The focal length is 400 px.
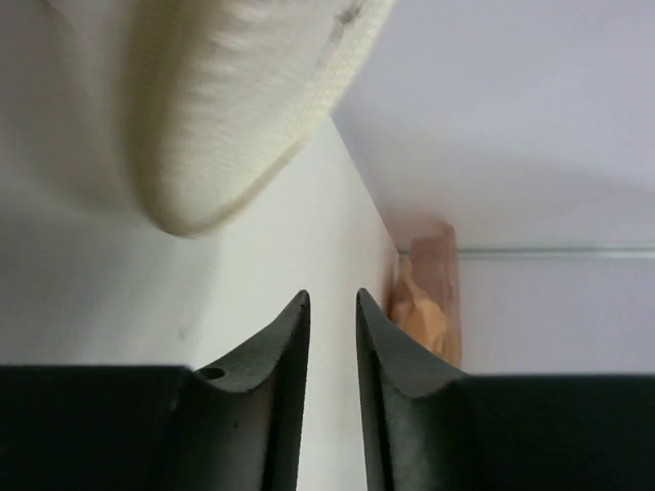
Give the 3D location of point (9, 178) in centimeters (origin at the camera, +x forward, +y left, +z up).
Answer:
(9.3, 7.6, 1.6)

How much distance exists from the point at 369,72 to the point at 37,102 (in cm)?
27.2

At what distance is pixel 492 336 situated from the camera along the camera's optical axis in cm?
89.6

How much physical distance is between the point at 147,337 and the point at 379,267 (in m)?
0.517

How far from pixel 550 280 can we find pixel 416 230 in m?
0.373

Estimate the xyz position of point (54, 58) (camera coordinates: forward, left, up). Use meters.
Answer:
(0.104, 0.073, 0.050)

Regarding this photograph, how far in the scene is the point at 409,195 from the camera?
598mm

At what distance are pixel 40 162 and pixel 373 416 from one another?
102 millimetres

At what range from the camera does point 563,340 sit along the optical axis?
2.809ft

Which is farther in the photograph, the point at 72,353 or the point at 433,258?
the point at 433,258

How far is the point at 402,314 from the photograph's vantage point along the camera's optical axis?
0.675m

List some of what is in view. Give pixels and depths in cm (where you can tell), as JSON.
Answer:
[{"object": "pink basket", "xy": [424, 297], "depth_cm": 70.2}, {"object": "laundry bag", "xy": [234, 102]}]

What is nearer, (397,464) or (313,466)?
(397,464)

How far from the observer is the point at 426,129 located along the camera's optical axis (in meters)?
0.411

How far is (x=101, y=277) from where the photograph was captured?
11.8 cm

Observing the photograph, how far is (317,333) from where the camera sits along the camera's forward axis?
12.69 inches

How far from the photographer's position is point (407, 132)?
42.0cm

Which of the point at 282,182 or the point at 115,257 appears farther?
the point at 282,182
